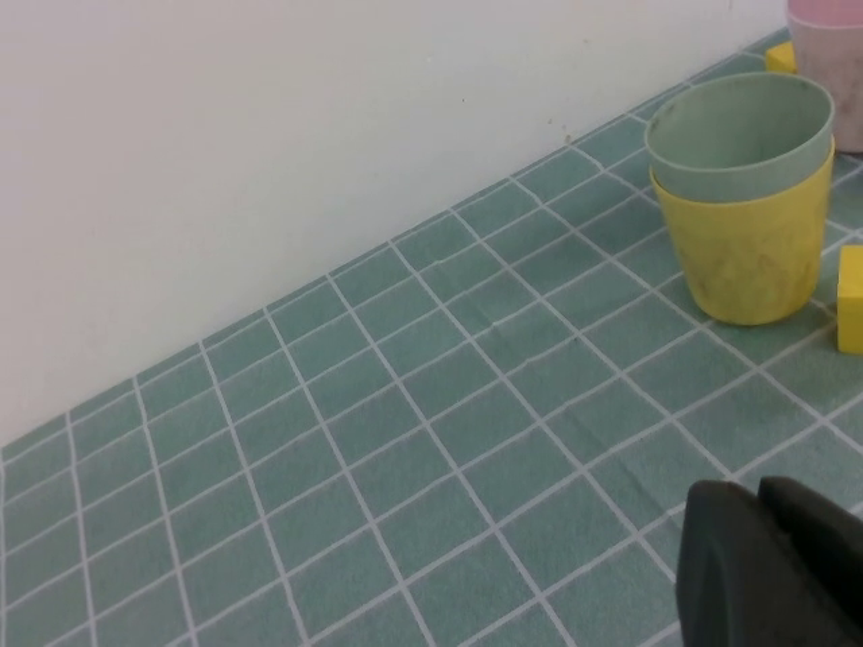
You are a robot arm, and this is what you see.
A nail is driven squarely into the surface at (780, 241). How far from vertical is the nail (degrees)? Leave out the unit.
84
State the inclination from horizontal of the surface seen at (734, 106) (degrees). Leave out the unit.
69
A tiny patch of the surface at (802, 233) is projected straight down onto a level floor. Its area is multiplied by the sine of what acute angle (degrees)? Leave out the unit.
5
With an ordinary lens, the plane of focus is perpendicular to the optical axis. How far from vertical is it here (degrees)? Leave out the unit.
37
